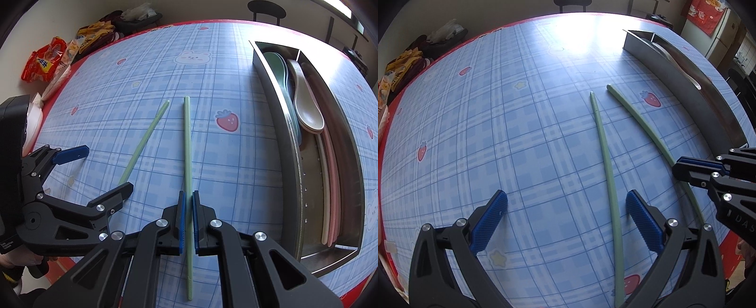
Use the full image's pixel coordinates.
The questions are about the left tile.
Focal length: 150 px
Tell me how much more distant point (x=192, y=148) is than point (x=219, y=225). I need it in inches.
2.9 inches
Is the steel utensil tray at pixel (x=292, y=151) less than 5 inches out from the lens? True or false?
True
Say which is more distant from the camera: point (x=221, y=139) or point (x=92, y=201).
Point (x=221, y=139)
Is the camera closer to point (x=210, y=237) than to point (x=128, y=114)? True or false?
True
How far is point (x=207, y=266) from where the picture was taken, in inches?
4.1 inches
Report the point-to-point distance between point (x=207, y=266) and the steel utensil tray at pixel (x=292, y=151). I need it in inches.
4.8 inches
